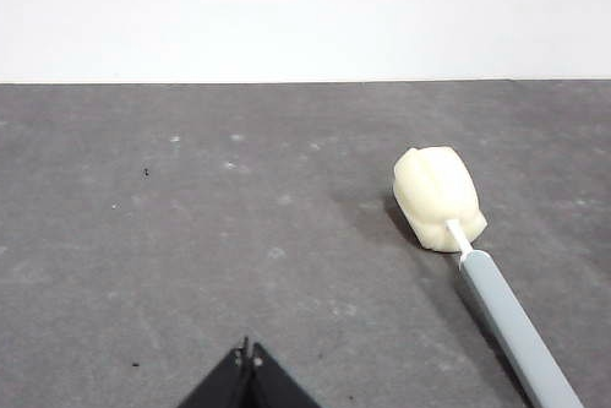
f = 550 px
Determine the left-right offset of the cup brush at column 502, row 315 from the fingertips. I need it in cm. right: 14.2 cm
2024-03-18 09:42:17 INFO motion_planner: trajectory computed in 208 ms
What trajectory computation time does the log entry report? The log entry reports a computation time of 208 ms.
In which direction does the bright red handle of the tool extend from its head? The handle is grey, extending toward the lower right.
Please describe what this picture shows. A tool with a cream-coloured, sponge-like head and a grey handle lies on a dark grey surface before a white background, with the dark tips of a gripper visible at the bottom edge.
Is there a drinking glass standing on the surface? No, there is none.
